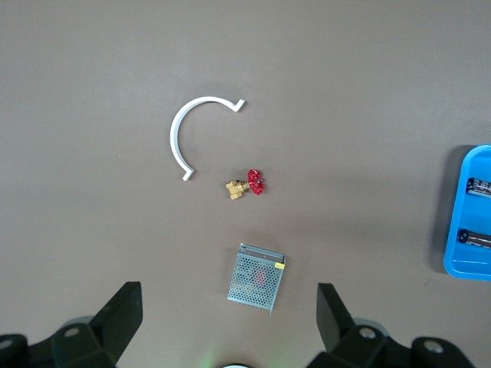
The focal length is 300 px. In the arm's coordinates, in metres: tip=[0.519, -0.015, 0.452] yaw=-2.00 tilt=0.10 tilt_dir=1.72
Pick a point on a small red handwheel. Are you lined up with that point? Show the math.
Small red handwheel: at (255, 176)
Where the gripper would land: (261, 187)
Offset right in the picture: about -0.013 m
Offset up in the picture: about 0.021 m
Picture right, in the arm's axes = (cos(yaw), sin(yaw)) = (cos(-2.00), sin(-2.00)) = (-0.416, -0.909)
Picture up, in the arm's axes = (-sin(yaw), cos(yaw)) = (0.909, -0.416)
Move = offset right * picture right + offset up * picture up = -0.013 * (-0.416, -0.909) + 0.021 * (0.909, -0.416) = (0.024, 0.003) m
Goal = tip + move = (0.519, -0.015) + (0.024, 0.003) = (0.543, -0.012) m
Length of the move = sqrt(0.024^2 + 0.003^2) = 0.024 m
Lined up (within 0.02 m)? 0.024 >= 0.02, so no
